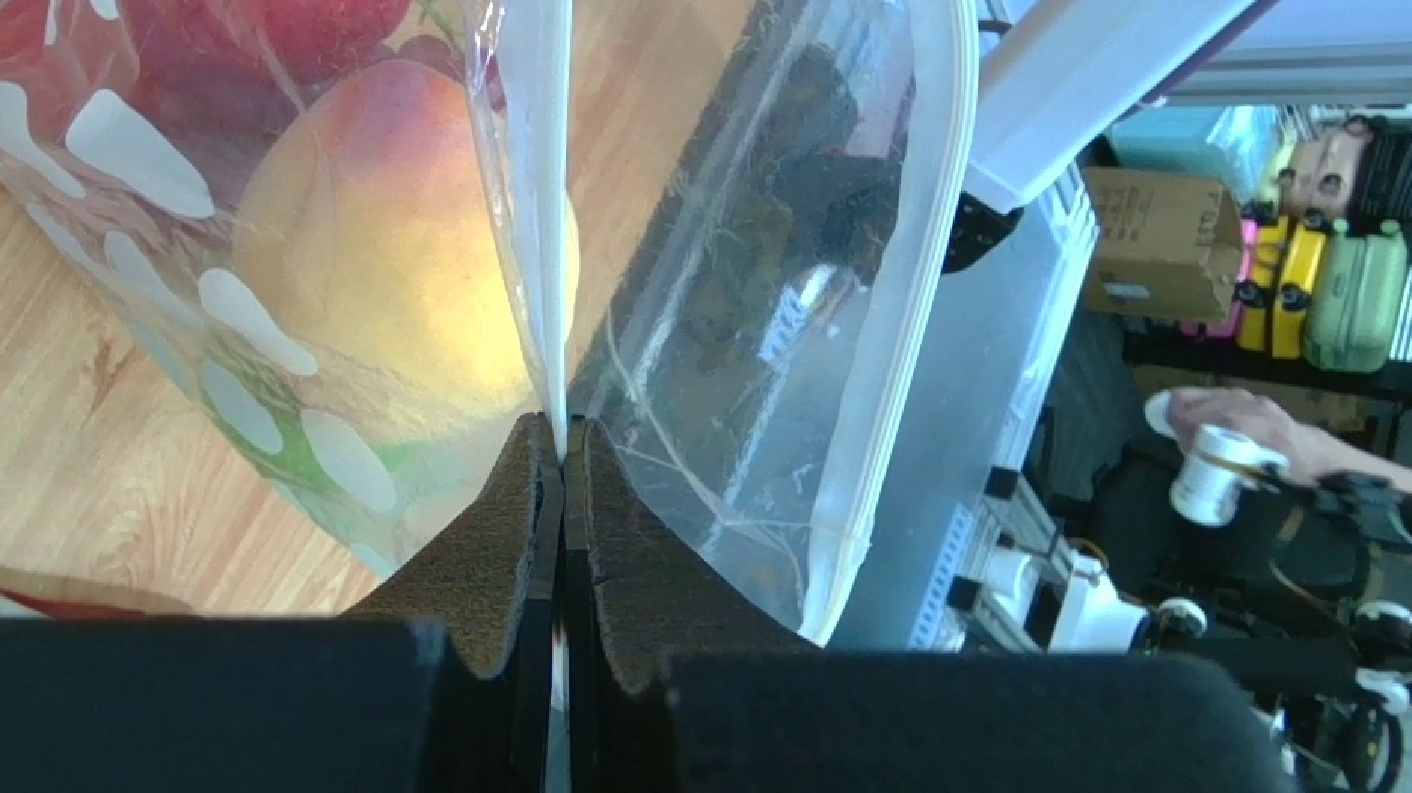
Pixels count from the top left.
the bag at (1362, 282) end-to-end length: 0.49 m
